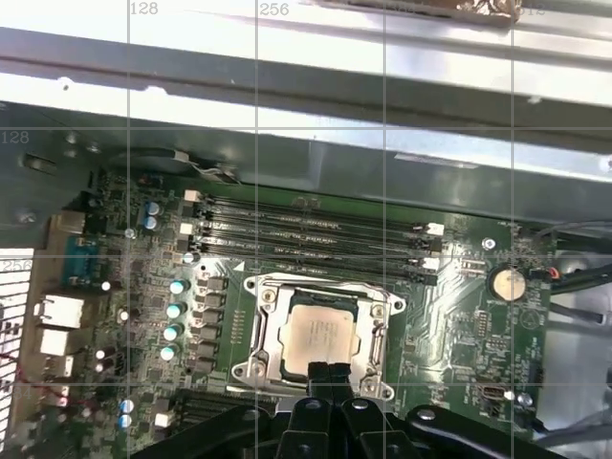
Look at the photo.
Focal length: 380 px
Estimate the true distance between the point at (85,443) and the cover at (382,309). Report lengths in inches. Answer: My estimate is 8.2 inches.
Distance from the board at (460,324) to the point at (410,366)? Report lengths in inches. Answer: The distance is about 1.6 inches.
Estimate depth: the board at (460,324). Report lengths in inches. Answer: Its depth is about 9.4 inches.
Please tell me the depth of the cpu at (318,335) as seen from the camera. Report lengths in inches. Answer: The camera is 9.1 inches from the cpu at (318,335).
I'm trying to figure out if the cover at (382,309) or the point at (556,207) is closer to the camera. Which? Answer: The closer one is the point at (556,207).
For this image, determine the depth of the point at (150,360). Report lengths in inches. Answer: Somewhere near 9.5 inches.
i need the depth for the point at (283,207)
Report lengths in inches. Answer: Maybe 9.5 inches.
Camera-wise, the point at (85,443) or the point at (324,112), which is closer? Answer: The point at (324,112).
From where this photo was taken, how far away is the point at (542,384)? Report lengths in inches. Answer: I'd estimate 9.2 inches.
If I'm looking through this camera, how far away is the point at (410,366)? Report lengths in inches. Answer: 9.4 inches or so.
